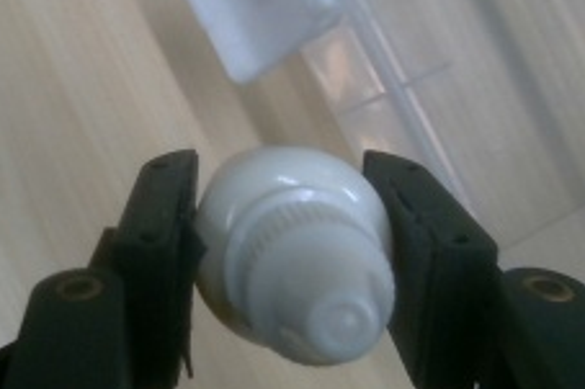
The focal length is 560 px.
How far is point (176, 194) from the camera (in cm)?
8.9
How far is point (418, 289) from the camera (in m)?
0.078
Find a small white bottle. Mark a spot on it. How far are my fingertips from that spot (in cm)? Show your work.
Where the fingertips would meet: pixel (270, 189), depth ≈ 11.2 cm
Small white bottle: pixel (297, 248), depth ≈ 7.2 cm
Ahead = object depth - fingertip depth = 7.2 - 11.2 = -4.0 cm
Right of the fingertips ≈ 0.0 cm
Down from the fingertips ≈ 0.5 cm
Straight-line distance = √(ahead² + right² + down²) = √((-4.0)² + 0.0² + 0.5²) = 4.0 cm
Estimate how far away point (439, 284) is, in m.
0.074
